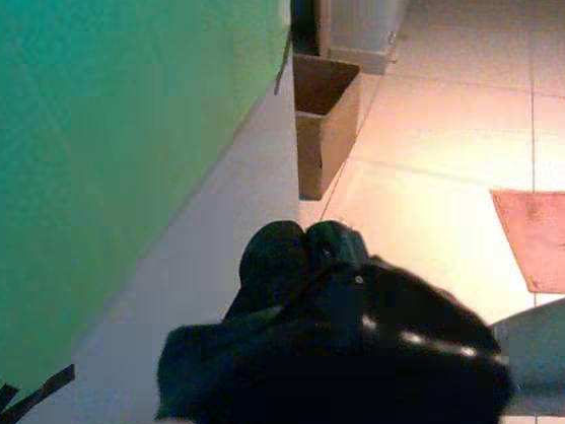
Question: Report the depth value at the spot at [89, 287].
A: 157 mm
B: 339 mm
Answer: B

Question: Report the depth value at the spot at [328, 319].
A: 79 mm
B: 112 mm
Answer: A

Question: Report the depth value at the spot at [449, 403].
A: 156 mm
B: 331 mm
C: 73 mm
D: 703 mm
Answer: C

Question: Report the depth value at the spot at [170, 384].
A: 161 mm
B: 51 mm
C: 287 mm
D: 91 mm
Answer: D

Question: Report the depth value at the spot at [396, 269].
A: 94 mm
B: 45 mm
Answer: A

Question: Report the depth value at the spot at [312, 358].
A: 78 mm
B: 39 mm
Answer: A

